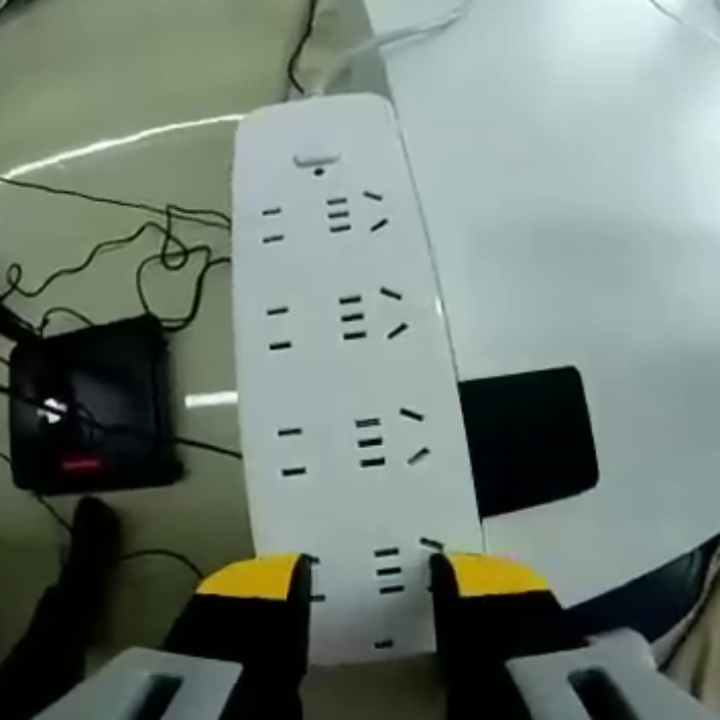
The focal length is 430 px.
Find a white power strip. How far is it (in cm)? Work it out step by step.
Pixel: (346, 383)
Endpoints: (240, 397), (451, 362)
Span in pixels = √((451 - 240)² + (397 - 362)²) = 214 px
True span ≈ 7.1 cm
Distance = focal length × true span / span in pixels = 430 × 7.1 / 214 = 14.3 cm
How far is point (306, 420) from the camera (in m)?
0.135
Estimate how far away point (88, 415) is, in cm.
77.6
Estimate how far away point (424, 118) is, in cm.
19.4
